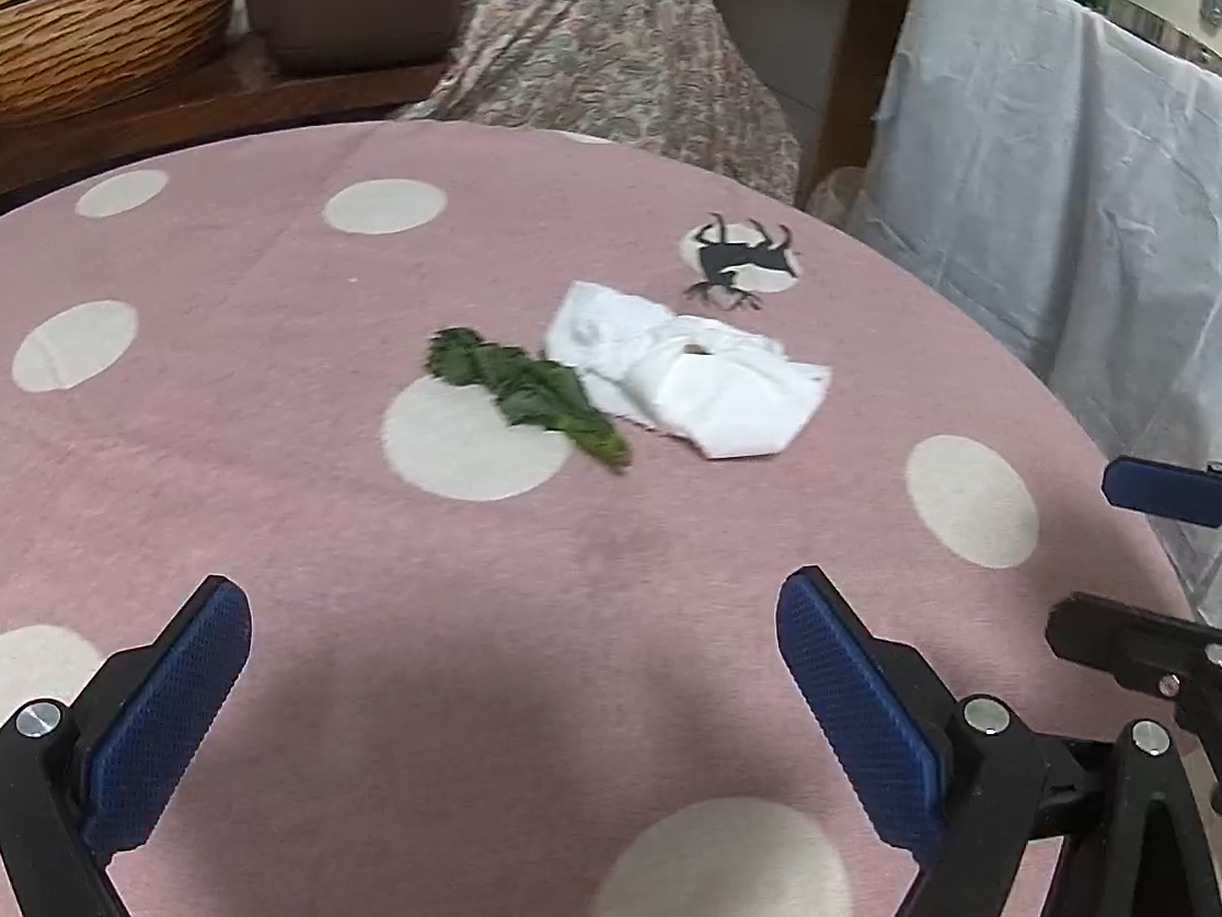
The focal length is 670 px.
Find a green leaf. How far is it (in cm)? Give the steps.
Position in the image: (534, 398)
Endpoints: (427, 348), (615, 428)
Size in the image = √((615 - 427)² + (428 - 348)²) = 204 px
Physical size ≈ 7.9 cm
Distance = focal length × physical size / size in the image = 670 × 7.9 / 204 = 25.9 cm
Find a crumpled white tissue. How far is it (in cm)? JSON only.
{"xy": [686, 375], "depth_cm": 23.9}
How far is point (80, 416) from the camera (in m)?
0.238
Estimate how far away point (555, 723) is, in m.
0.164
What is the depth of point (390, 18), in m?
0.575
